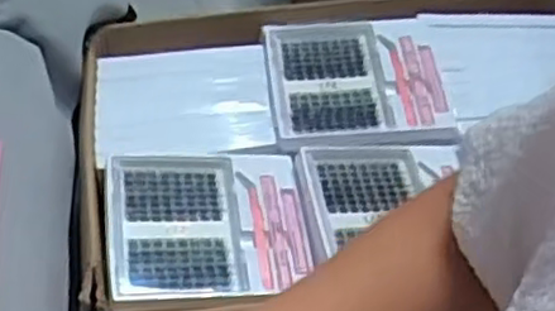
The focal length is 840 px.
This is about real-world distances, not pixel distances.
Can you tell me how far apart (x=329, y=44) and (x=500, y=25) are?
7.50 inches

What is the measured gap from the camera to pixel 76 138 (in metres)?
0.846

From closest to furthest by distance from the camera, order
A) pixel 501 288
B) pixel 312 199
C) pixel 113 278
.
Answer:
pixel 501 288 < pixel 113 278 < pixel 312 199

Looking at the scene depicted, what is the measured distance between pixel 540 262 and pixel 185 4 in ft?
3.809

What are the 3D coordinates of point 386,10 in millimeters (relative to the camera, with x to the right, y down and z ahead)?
(117, -155, 905)

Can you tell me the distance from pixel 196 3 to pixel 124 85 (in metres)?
0.599

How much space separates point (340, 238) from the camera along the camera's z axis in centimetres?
74.7

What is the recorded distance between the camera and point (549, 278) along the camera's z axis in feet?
1.047

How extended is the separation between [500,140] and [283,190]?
40.1 centimetres

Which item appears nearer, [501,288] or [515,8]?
[501,288]

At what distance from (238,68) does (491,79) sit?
26.5cm

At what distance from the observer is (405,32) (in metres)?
0.897

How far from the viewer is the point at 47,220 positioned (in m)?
0.838

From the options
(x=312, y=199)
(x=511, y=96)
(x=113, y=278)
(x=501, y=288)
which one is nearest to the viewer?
(x=501, y=288)

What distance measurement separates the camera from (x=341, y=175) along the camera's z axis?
0.795 meters

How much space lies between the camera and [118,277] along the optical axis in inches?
27.67

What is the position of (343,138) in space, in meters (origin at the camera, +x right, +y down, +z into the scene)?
(0.064, -0.017, 0.815)

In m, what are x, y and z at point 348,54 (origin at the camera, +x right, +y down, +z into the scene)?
(0.074, -0.105, 0.884)

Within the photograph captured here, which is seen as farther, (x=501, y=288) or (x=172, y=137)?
(x=172, y=137)

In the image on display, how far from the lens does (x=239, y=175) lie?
798mm

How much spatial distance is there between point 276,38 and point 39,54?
0.242m

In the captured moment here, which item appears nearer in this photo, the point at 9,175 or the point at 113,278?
the point at 113,278

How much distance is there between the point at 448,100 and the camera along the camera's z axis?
84.3 centimetres
